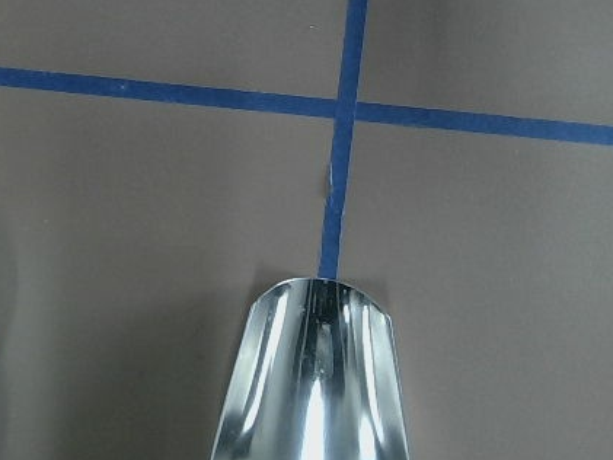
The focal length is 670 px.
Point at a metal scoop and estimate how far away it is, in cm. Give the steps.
Location: (310, 456)
Edges: (222, 417), (402, 417)
Size in the image = 402 − 222 = 180 px
Actual size ≈ 9.0 cm
Distance from the camera = focal length × actual size / size in the image = 670 × 9.0 / 180 = 33.5 cm
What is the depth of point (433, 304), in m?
0.35
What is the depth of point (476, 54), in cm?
34.7
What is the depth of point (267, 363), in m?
0.34
